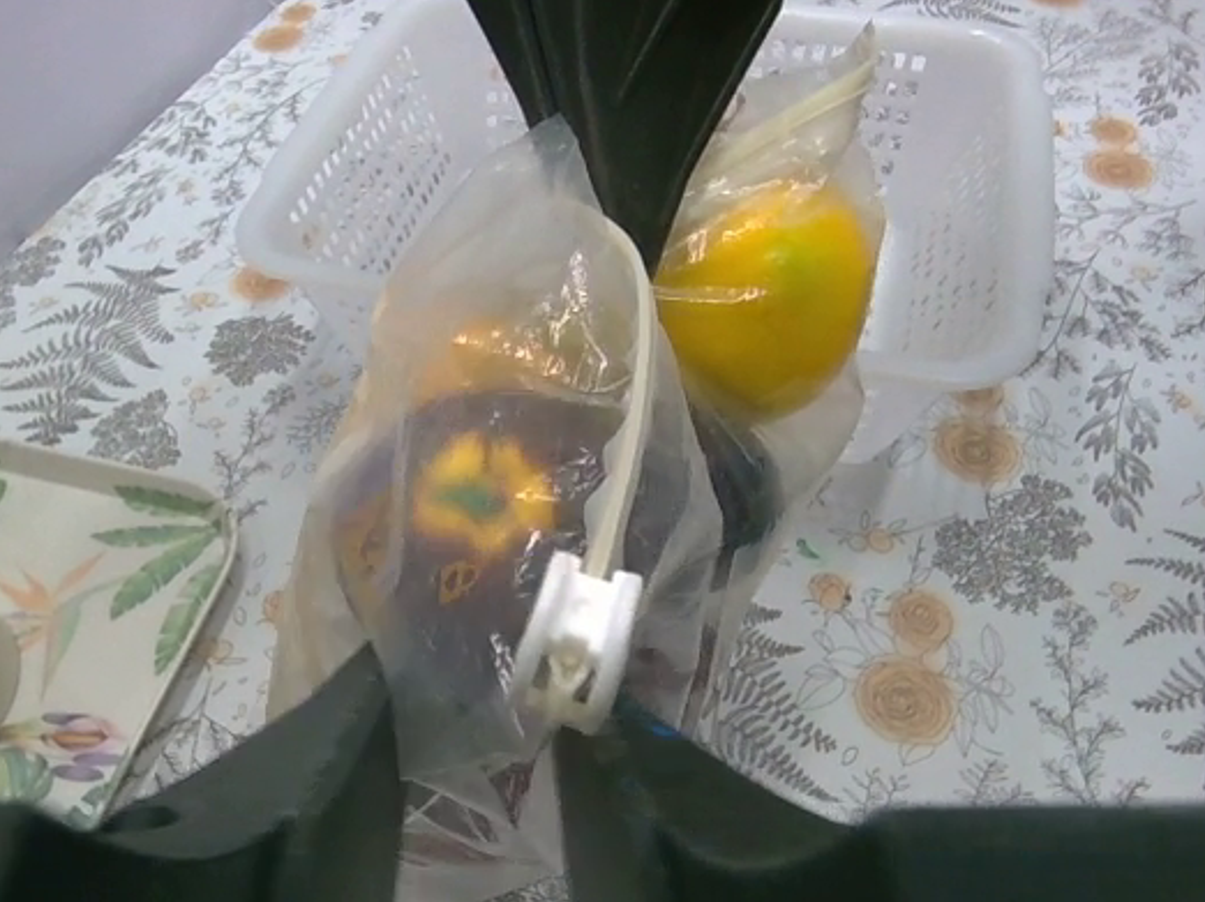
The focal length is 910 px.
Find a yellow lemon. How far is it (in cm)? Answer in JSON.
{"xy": [765, 294], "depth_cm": 20.3}
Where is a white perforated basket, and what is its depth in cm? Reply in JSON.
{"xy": [959, 134], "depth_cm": 47.2}
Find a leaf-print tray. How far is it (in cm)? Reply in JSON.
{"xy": [102, 559], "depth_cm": 44.5}
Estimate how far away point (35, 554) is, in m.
0.448
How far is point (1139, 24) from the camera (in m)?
0.634
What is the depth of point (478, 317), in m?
0.159
